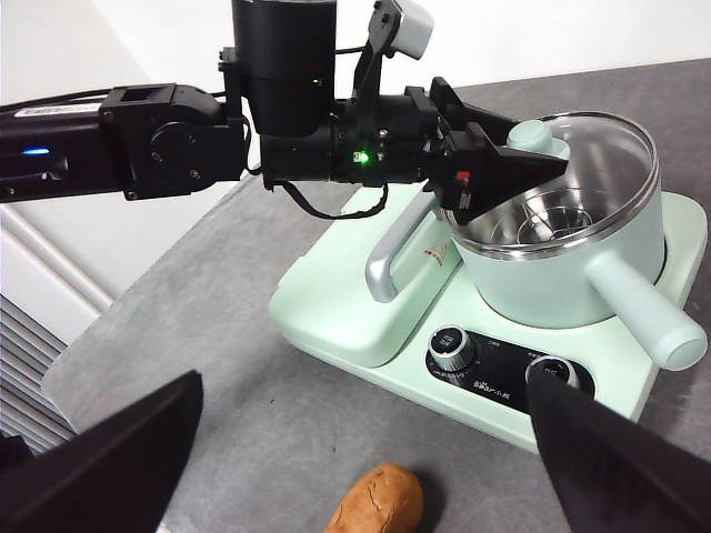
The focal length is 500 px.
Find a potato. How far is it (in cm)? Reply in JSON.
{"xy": [386, 500], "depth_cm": 36.8}
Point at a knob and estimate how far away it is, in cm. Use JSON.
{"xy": [452, 350], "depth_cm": 39.7}
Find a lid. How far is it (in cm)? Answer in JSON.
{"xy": [608, 182], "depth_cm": 39.4}
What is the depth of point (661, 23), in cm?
64.5
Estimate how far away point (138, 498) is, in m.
0.094
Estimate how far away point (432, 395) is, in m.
0.401
